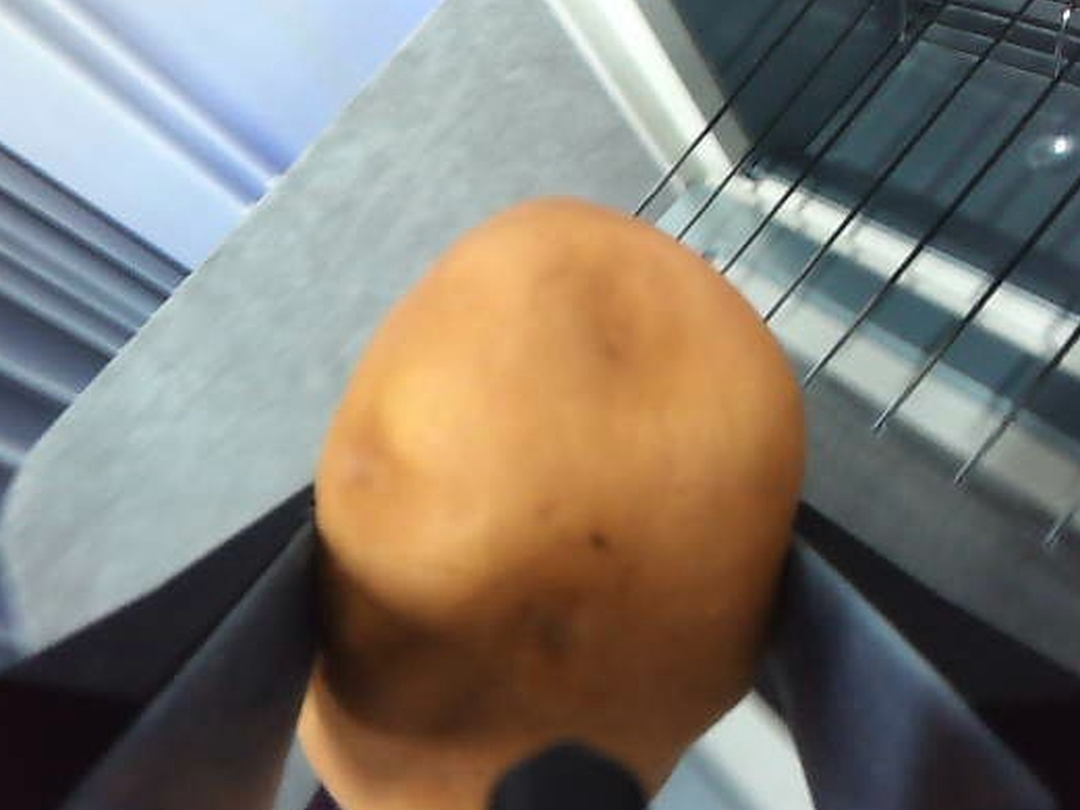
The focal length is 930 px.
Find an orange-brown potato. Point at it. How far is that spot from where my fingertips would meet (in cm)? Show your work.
Where the fingertips would meet: at (555, 504), depth ≈ 13.4 cm
Orange-brown potato: at (560, 471), depth ≈ 9.5 cm
Forward = object depth − fingertip depth = 9.5 − 13.4 = -3.9 cm
Right of the fingertips ≈ 0.1 cm
Down from the fingertips ≈ -1.1 cm
Straight-line distance = √(forward² + right² + down²) = √((-3.9)² + 0.1² + (-1.1)²) = 4.1 cm
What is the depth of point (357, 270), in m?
0.522
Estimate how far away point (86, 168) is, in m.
1.143
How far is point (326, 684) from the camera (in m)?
0.111
